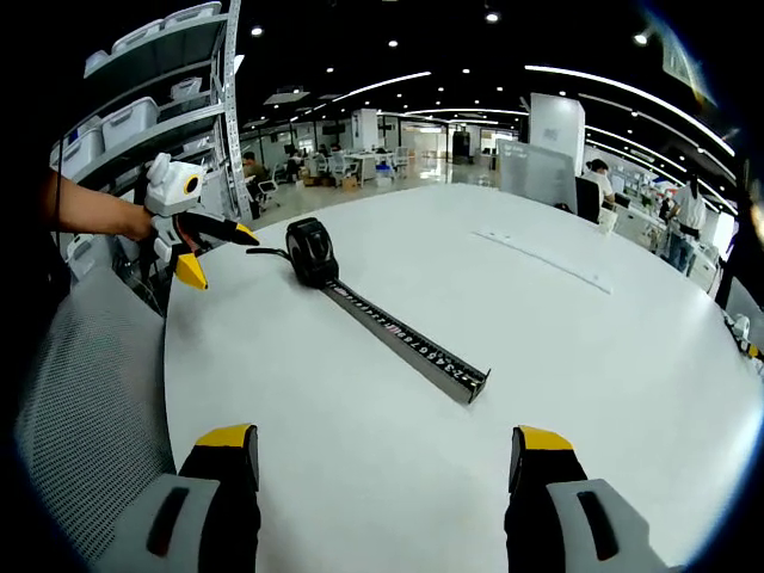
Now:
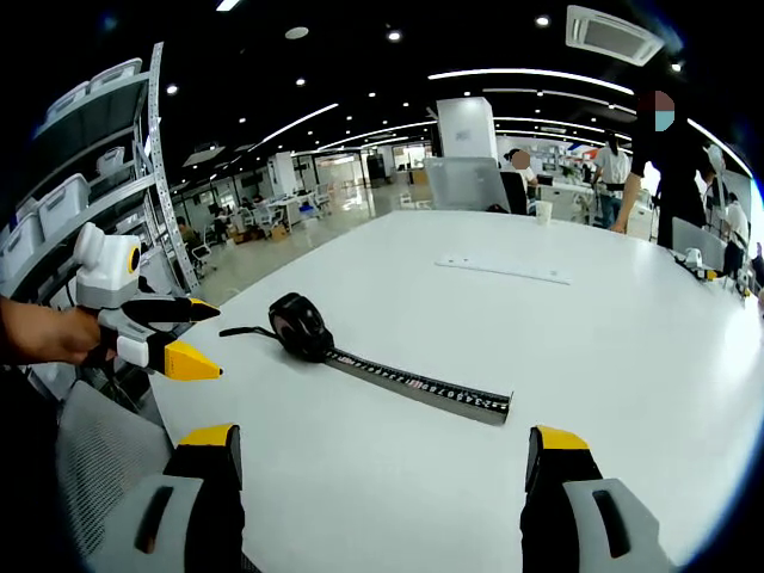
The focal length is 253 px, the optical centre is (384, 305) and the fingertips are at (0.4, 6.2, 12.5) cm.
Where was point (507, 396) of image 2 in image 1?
[484, 373]
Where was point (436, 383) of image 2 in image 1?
[414, 335]
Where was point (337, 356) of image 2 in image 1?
[335, 286]
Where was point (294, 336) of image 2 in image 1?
[299, 256]
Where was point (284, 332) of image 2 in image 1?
[294, 253]
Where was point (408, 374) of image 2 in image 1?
[392, 318]
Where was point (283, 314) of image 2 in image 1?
[295, 234]
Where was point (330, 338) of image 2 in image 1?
[335, 268]
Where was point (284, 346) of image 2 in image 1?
[294, 269]
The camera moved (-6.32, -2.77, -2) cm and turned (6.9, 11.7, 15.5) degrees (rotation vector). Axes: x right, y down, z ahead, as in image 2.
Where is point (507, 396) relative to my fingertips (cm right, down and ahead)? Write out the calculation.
Match in image 1: (484, 373)
Lens distortion: too large to triangulate
Estimated depth ≈ 22.7 cm
Right of the camera ≈ 12.7 cm
Down from the camera ≈ 9.3 cm
From the fingertips = (right, down, depth) - fingertips = (12.7, 9.3, 22.7) - (0.4, 6.2, 12.5) = (12.3, 3.1, 10.2) cm
Between the fingers? no
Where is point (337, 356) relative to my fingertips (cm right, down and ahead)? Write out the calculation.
Match in image 1: (335, 286)
Lens distortion: small
With the camera's turn undone = (335, 286) rotated by (-6.9, -11.7, -15.5) degrees = (279, 338)
Shift in x = 279 - 337 = -58 px
Pixels from centre = 279 - 384 = -105 px
Depth = (focal length · move right - pixels from centre · move ahead) / shift = (253 · (-6.32) - (-105) · (-2)) / (-58) = (-1598.96 - 210) / (-58) = -1808.96 / (-58) = 31.2 cm
Right of the camera ≈ -6.0 cm
Down from the camera ≈ 6.4 cm
From the fingertips = (right, down, depth) - fingertips = (-6.0, 6.4, 31.2) - (0.4, 6.2, 12.5) = (-6.4, 0.2, 18.7) cm
Between the fingers? no
